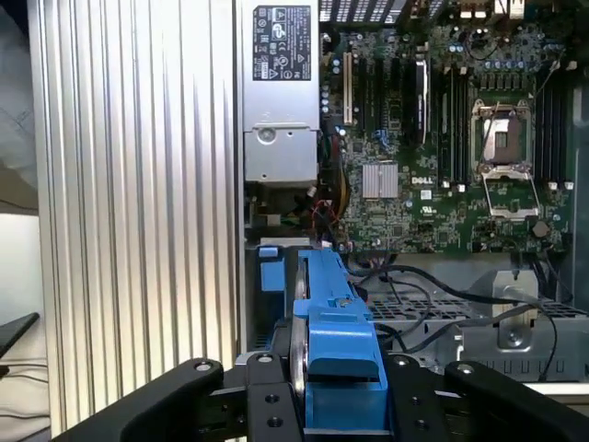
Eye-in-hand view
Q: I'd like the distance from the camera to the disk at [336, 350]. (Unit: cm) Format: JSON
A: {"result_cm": 10.6}
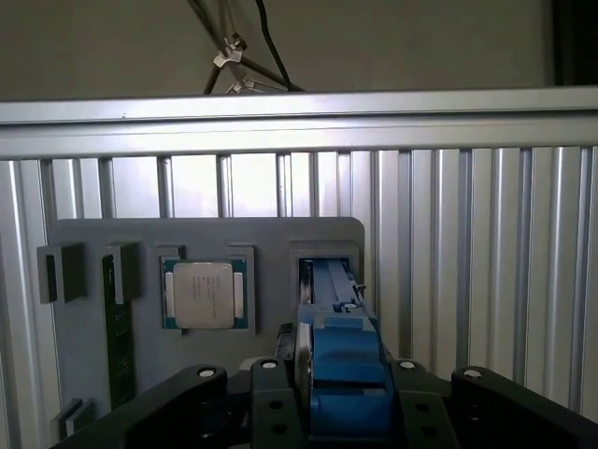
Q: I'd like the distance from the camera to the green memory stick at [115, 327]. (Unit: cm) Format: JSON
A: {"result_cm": 22.2}
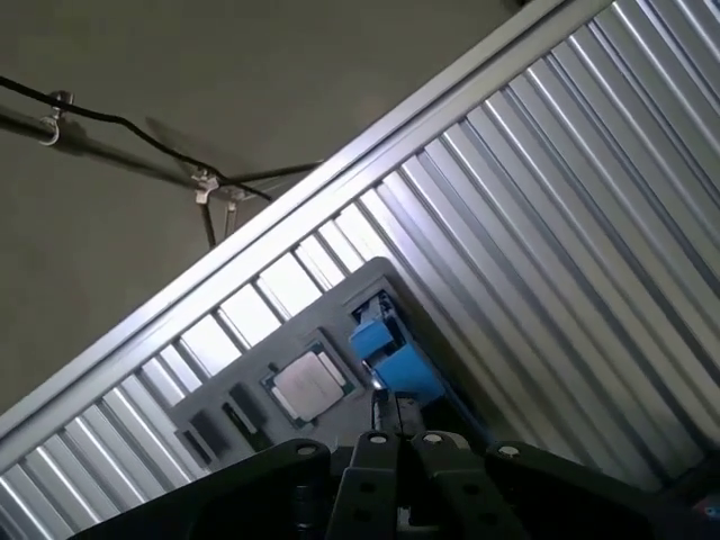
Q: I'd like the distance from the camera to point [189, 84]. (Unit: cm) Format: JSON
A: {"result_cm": 110.3}
